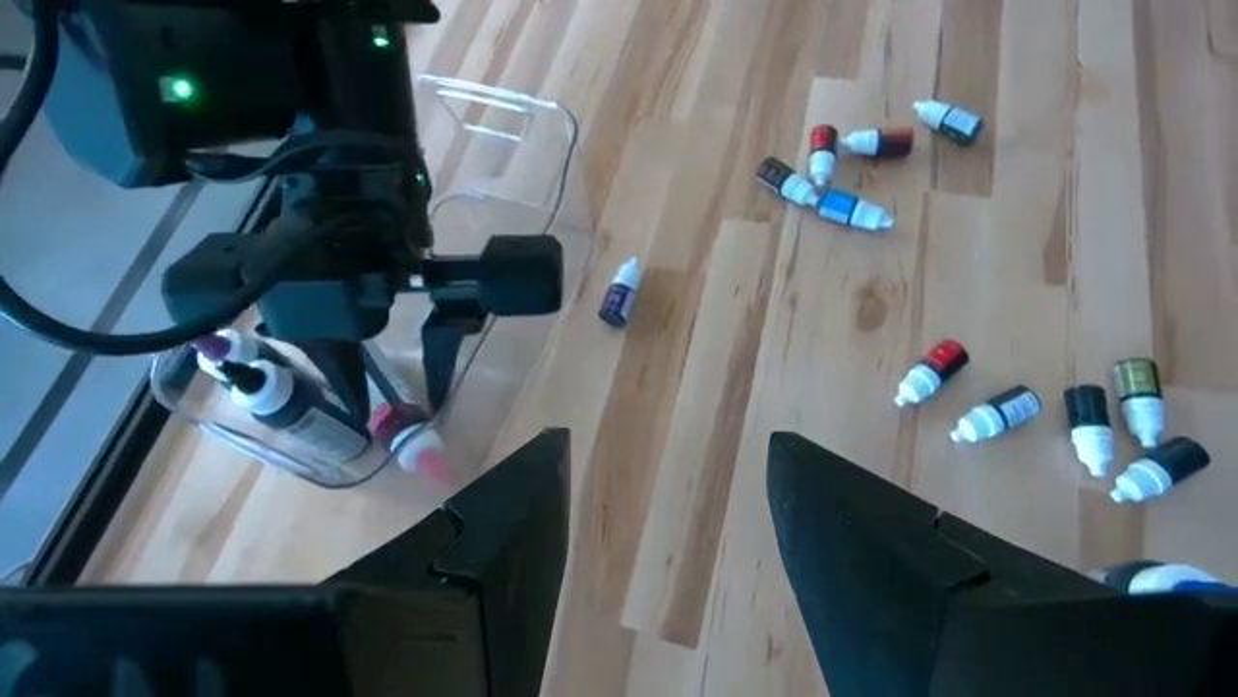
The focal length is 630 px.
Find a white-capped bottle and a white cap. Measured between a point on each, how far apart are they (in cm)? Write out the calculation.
White-capped bottle: pixel (1012, 407), depth ≈ 34.4 cm
White cap: pixel (1146, 481), depth ≈ 32.0 cm
Difference in the image plane ≈ 6.6 cm
Depth difference = 34.4 - 32.0 = 2.4 cm
Total distance = √(difference in the image plane² + depth difference²) = √(6.6² + 2.4²) = 7.0 cm
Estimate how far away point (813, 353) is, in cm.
39.6
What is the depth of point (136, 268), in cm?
178.5
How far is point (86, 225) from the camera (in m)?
1.885
